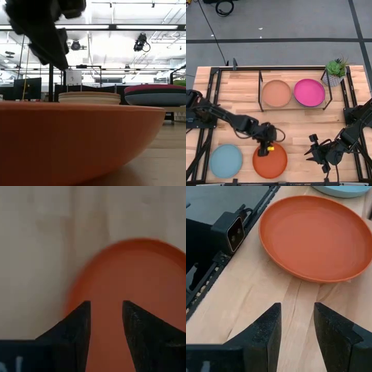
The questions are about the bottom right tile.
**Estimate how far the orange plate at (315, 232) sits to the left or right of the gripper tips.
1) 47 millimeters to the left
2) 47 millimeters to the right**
2

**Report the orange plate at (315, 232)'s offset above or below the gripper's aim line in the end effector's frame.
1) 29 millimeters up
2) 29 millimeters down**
1

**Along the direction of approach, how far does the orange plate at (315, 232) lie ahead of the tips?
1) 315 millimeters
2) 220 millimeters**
2

